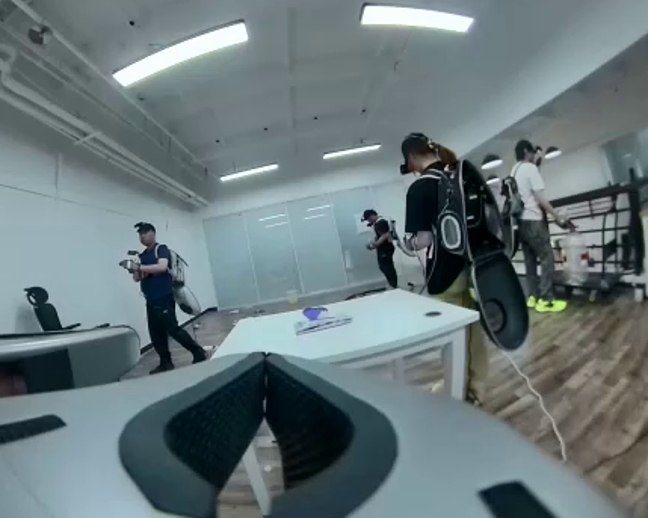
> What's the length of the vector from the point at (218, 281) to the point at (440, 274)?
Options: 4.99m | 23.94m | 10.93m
4.99m
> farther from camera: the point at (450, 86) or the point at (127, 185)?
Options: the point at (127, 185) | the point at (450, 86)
the point at (450, 86)
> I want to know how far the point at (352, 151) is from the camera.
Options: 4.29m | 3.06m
4.29m
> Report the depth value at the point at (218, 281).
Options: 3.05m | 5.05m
5.05m
